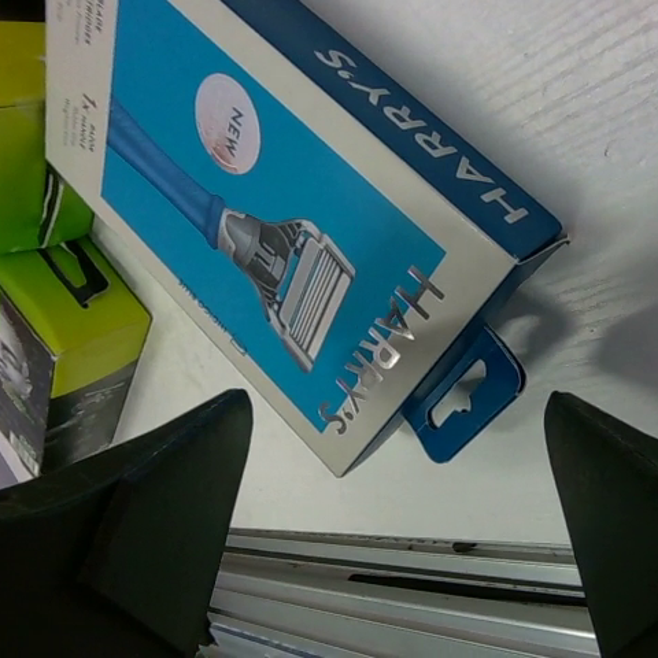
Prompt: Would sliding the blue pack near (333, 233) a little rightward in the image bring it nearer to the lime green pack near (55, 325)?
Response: No.

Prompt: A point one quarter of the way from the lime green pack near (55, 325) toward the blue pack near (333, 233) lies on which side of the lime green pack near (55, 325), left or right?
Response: Right.

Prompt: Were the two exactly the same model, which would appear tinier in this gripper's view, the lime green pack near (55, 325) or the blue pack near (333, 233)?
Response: The lime green pack.

